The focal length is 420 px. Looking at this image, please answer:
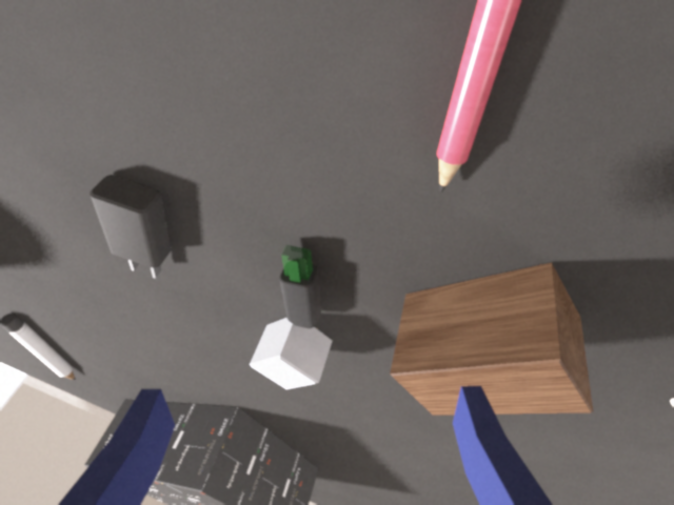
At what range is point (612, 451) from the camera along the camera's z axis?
26.0 cm

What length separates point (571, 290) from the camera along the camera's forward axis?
0.551ft

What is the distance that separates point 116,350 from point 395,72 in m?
0.356

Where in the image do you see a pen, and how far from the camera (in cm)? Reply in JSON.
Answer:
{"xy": [474, 82], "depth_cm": 10.9}

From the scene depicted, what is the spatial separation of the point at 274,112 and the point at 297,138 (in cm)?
1.2

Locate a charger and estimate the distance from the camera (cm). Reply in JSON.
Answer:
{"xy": [133, 221], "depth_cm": 18.6}

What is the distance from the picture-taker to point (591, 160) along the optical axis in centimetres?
12.6

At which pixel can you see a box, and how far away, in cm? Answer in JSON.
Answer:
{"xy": [223, 460], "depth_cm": 36.9}

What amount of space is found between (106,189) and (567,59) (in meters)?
0.180

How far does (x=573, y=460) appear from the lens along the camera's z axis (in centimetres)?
28.4

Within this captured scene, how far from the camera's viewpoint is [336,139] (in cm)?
14.5

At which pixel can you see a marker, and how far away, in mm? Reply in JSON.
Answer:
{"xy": [36, 345], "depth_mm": 390}

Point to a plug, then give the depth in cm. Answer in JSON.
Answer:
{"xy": [300, 287], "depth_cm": 19.2}

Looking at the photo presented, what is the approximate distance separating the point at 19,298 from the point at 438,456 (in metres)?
0.369

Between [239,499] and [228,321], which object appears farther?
[239,499]

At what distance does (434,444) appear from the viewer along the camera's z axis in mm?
331

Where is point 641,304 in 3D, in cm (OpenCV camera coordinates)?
(12.0, 2.1, 16.3)

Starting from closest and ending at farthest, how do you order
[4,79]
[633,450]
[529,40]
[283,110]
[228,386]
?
[529,40] → [283,110] → [4,79] → [633,450] → [228,386]

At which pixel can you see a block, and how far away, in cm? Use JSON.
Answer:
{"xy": [495, 344], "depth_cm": 15.0}

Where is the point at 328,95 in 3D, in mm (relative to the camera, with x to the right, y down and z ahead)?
(-3, -51, 133)

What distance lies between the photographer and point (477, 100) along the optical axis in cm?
11.3

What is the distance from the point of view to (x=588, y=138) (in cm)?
12.1

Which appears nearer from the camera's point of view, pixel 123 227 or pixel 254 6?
pixel 254 6
